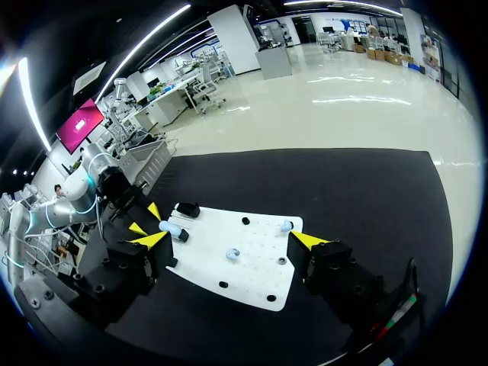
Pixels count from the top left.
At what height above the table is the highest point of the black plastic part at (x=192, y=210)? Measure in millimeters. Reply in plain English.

It reaches 34 mm.

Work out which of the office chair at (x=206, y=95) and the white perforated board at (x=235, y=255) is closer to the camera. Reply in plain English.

The white perforated board is the nearer one.

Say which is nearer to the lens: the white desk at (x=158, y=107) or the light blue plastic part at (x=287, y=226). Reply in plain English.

Going with the light blue plastic part.

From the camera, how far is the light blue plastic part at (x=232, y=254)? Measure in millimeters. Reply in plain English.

Looks like 245 mm.

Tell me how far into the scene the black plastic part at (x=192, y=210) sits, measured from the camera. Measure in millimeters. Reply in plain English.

Depth: 322 mm.

